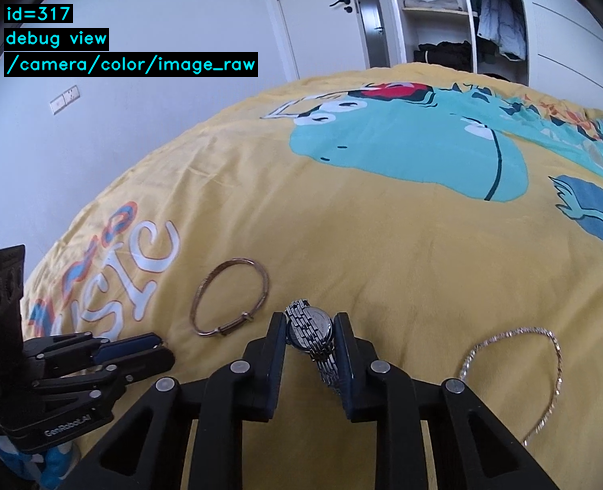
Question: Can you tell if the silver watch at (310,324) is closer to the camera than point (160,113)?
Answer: Yes

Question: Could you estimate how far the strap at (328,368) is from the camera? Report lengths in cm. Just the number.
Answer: 10.3

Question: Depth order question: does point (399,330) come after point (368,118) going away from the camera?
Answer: No

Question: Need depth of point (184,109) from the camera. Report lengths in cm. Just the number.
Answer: 126.4

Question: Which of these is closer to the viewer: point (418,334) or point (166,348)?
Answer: point (418,334)

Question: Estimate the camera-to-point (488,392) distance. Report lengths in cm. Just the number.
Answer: 7.7

